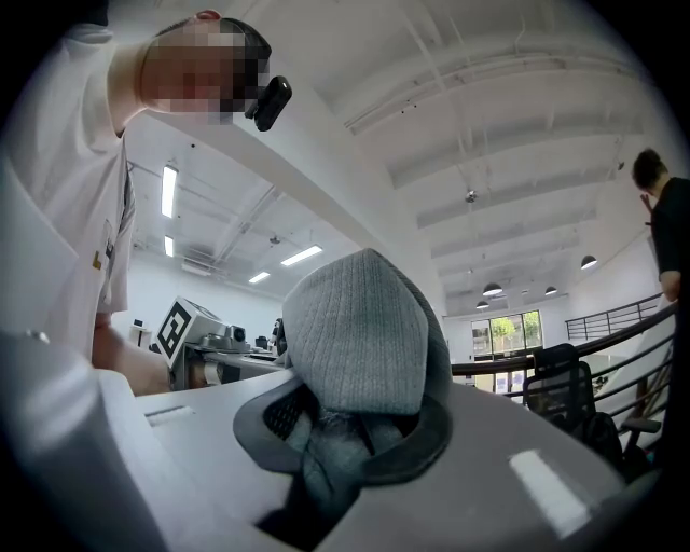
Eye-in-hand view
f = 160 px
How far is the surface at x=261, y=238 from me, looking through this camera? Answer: 4.19 m.
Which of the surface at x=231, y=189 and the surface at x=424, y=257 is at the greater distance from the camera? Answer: The surface at x=424, y=257.
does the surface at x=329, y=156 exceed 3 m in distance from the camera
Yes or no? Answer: No.
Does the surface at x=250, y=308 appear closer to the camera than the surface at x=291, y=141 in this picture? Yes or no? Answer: No.
